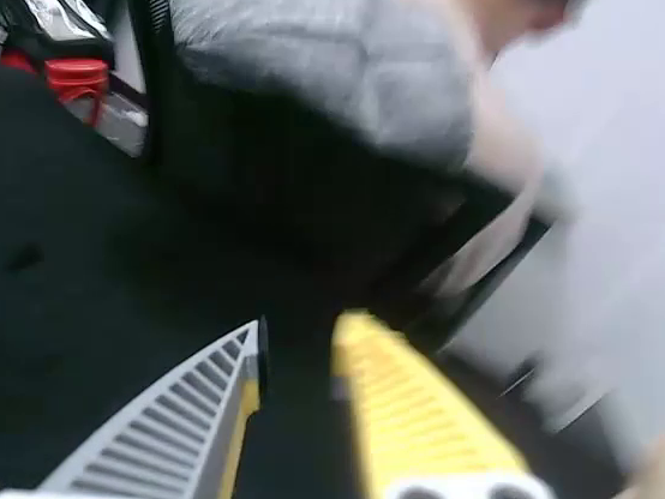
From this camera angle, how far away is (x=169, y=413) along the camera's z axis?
92 millimetres

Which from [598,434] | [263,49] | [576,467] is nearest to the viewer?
[263,49]

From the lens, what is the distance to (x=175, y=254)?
42.3 centimetres

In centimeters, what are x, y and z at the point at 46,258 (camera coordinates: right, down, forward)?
(-18.8, 0.6, 34.9)

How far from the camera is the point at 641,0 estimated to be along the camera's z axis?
58.32 inches

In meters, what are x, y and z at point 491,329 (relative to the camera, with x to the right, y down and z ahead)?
(0.492, 0.247, 1.740)

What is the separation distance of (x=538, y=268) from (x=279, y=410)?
1452mm

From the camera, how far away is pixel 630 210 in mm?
1520

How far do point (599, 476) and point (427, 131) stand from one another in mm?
334

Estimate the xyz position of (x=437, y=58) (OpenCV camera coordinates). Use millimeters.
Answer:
(76, -138, 397)

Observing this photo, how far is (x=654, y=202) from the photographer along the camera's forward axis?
4.871 ft

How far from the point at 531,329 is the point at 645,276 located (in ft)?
1.108

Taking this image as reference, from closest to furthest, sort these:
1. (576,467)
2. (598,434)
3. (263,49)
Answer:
(263,49), (576,467), (598,434)

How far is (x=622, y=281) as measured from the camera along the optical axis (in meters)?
1.515

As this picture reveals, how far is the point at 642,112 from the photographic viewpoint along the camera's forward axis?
152.6 centimetres

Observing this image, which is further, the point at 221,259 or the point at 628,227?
the point at 628,227

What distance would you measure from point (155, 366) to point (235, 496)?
0.090 metres

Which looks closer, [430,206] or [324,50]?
[324,50]

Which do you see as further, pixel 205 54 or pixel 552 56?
pixel 552 56

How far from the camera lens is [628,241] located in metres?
1.516

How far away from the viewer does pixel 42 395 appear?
27.7 centimetres

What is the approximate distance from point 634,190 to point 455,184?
1.251 meters

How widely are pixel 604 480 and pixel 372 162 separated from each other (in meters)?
0.336
